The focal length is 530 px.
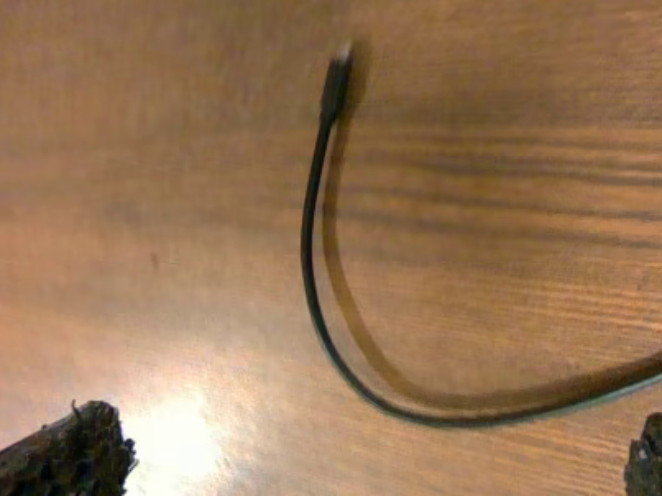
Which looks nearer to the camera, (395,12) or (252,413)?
(395,12)

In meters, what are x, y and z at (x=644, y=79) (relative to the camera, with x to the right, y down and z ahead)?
(0.099, -0.053, 0.158)

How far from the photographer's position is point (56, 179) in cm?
31.1

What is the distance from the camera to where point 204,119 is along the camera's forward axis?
0.837ft

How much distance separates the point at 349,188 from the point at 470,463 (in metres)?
0.113

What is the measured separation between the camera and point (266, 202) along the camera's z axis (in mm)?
235

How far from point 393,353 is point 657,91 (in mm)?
128

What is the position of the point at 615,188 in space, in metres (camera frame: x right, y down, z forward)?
(0.091, -0.019, 0.162)

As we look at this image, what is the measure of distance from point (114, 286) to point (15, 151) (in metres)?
0.117

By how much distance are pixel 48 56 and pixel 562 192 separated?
293mm

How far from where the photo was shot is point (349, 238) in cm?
21.4

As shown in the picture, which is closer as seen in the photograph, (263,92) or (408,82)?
(408,82)

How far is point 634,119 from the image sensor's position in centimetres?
16.0

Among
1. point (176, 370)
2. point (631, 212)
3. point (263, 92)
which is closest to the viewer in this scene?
point (631, 212)

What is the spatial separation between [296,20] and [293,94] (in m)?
0.032

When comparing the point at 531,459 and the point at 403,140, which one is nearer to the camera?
the point at 531,459

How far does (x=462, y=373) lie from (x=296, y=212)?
0.094 metres

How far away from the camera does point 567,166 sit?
17.0 centimetres

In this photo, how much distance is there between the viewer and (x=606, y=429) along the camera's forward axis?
16.4 cm

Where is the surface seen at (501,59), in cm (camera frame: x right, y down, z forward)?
(6.1, -6.7, 18.2)

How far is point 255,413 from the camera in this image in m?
0.237

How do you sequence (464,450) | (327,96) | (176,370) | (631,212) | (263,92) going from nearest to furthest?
(631,212)
(464,450)
(327,96)
(263,92)
(176,370)

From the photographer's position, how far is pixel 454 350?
0.191 metres
